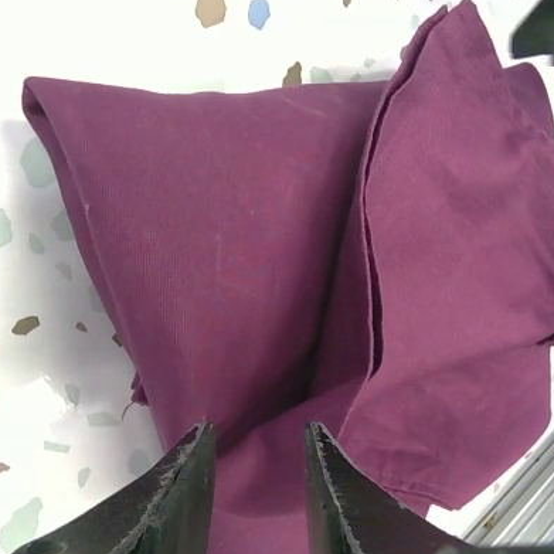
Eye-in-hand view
Operator: How far ahead of the fingertips is the maroon cloth seen at x=362, y=258, measured along the gripper's pointing direction?
Robot: 7.5 cm
Operator: How far left or right should I steer the arm to line up with the maroon cloth seen at x=362, y=258?
Robot: right by 3.4 cm
